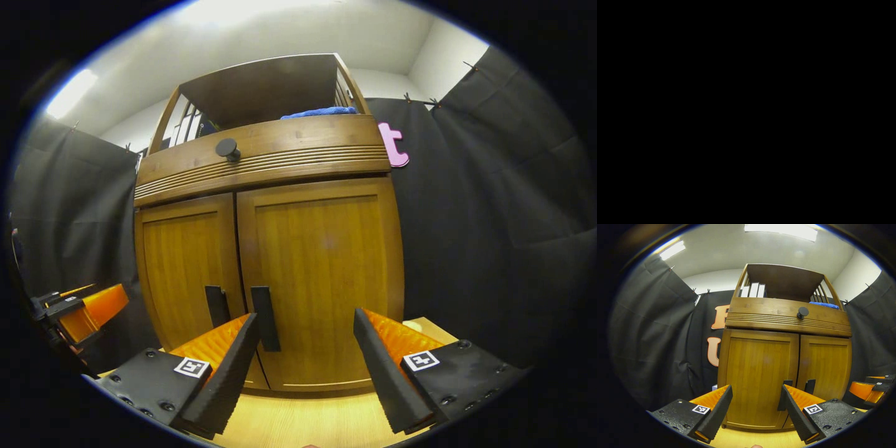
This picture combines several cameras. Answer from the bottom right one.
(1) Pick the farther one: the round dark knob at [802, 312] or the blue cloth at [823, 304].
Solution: The blue cloth is deeper.
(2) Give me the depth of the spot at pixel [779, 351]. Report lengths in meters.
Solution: 0.313 m, roughly.
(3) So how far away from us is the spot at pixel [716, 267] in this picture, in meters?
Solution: That's 1.671 m.
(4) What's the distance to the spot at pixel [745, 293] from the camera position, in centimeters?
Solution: It's roughly 49.2 cm from the lens.
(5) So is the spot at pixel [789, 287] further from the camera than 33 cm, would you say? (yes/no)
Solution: yes
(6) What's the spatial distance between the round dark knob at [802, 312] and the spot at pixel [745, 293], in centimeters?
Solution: About 33.1 cm, straight-line.
